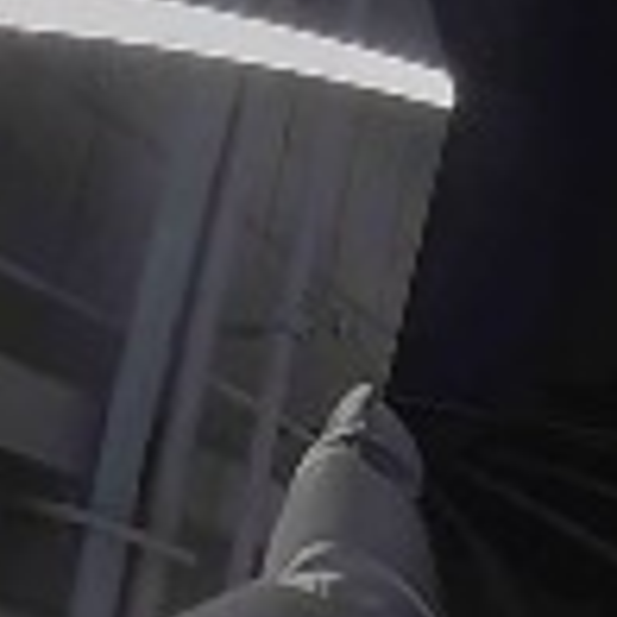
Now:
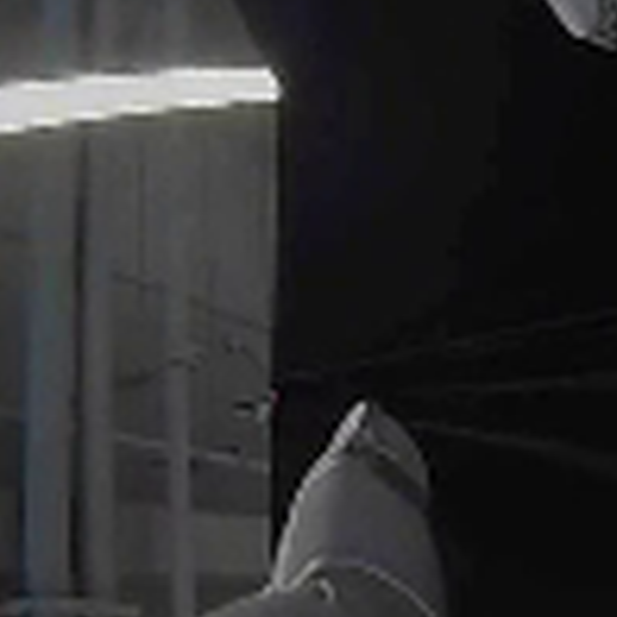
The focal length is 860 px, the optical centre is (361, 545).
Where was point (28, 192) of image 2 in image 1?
[178, 113]
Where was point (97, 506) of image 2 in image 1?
[179, 446]
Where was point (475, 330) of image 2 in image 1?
[606, 425]
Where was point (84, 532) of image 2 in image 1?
[161, 467]
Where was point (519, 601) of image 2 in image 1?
out of view
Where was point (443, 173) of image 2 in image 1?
[607, 250]
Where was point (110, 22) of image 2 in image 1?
out of view
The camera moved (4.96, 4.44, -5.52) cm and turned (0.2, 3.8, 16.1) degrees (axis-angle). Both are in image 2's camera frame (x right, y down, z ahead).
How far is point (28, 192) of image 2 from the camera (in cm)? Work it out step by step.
Match in image 1: (178, 113)
Lens distortion: too large to triangulate
Depth by eye ≈ 239.0 cm
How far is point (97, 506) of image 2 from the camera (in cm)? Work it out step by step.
Match in image 1: (179, 446)
Lens distortion: too large to triangulate
Depth by eye ≈ 230.0 cm
